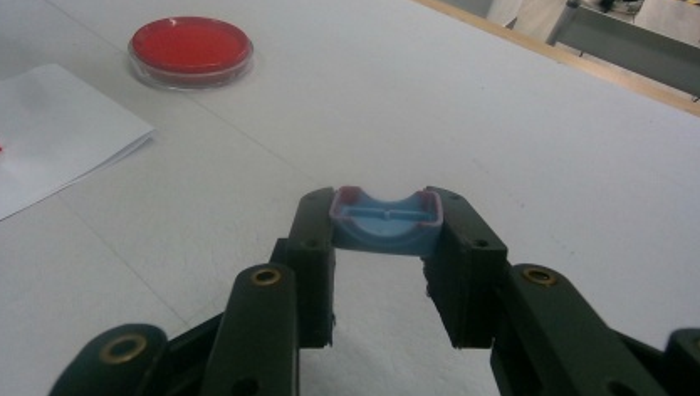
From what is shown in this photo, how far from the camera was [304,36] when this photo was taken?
308 mm

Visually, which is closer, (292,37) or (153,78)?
(153,78)

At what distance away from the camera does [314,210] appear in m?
0.090

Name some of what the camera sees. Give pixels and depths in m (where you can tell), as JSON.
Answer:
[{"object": "paper", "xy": [51, 123], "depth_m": 0.184}, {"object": "blue cap", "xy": [386, 225]}]

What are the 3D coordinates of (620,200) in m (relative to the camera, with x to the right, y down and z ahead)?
(0.168, 0.002, 0.227)

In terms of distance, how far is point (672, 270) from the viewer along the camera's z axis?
0.194m

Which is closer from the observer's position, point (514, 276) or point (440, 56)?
point (514, 276)

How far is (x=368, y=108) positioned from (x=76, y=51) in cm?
20.2

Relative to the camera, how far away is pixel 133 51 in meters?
0.231

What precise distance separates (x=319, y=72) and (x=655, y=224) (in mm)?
238

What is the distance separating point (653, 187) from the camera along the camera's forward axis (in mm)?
243

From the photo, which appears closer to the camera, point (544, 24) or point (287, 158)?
point (287, 158)

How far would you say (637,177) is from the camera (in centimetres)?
24.8

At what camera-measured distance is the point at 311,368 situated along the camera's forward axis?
0.433ft

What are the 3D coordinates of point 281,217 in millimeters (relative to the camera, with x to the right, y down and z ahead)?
(-33, 9, 176)

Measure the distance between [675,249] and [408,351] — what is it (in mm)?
176

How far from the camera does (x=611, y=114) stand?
302 millimetres

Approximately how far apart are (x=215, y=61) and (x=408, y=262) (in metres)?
0.180
